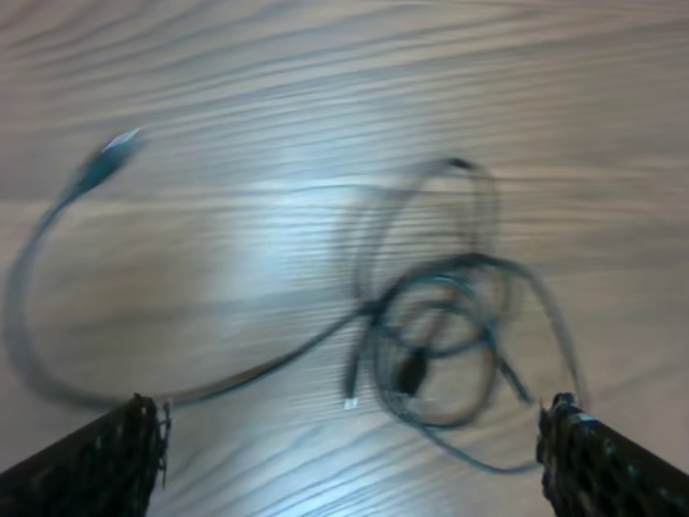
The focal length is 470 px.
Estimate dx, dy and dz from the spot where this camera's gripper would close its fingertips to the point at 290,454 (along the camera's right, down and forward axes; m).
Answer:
(-0.037, 0.096, 0.213)

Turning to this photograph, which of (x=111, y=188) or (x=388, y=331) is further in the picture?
(x=388, y=331)

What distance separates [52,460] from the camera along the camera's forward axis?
0.223 ft

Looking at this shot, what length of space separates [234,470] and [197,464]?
0.077 feet

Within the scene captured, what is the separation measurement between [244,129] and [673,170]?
0.352 metres

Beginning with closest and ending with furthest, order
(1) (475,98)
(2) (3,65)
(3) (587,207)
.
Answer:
1. (2) (3,65)
2. (1) (475,98)
3. (3) (587,207)

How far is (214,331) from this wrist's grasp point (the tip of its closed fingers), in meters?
0.218

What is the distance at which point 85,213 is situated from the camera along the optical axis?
278 mm

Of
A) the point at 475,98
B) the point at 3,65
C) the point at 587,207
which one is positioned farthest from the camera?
the point at 587,207

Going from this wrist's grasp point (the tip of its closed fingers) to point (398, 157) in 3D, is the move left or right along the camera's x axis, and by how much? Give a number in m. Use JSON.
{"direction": "right", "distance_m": 0.036}

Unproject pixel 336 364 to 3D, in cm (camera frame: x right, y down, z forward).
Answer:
(-0.5, 7.1, 31.5)

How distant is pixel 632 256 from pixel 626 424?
0.454 feet

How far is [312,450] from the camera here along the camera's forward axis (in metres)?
0.312

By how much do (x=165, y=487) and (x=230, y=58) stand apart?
10.70 inches

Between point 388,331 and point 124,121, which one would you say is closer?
point 124,121

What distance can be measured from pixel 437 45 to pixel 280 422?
0.283 metres

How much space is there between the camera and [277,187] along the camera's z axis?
305 millimetres

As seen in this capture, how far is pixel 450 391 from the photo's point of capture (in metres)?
0.336

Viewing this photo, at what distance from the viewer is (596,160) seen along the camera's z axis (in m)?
0.364

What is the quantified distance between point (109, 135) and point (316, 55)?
13.9cm

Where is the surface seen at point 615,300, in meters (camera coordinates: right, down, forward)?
(0.220, 0.034, 0.370)

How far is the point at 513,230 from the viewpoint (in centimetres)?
34.7

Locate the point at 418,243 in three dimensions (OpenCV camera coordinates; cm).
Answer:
(5.2, -1.1, 32.9)

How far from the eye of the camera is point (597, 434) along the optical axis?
77mm

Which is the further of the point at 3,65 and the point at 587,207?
the point at 587,207

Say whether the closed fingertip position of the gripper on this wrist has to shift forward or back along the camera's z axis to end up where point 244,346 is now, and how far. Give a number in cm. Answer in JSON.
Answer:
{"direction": "forward", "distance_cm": 20.6}

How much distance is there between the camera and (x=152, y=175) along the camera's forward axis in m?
0.287
